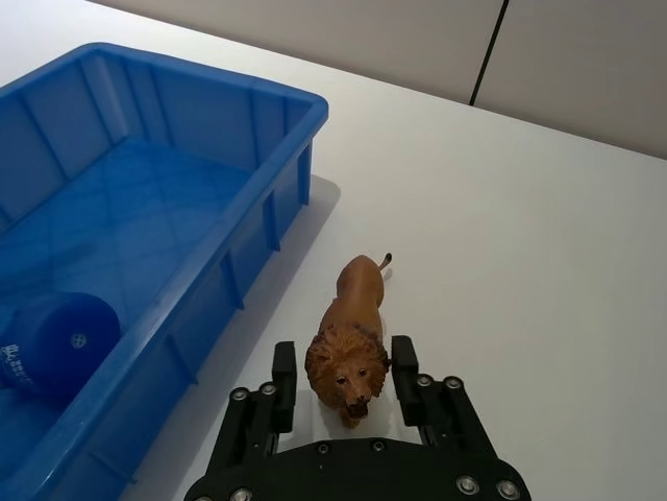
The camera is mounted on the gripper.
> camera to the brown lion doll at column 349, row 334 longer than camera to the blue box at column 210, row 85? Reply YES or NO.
NO
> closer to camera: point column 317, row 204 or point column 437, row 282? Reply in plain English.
Point column 437, row 282 is nearer the lens.
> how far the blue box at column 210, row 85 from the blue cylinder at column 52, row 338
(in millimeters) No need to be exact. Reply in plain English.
The distance is about 179mm.
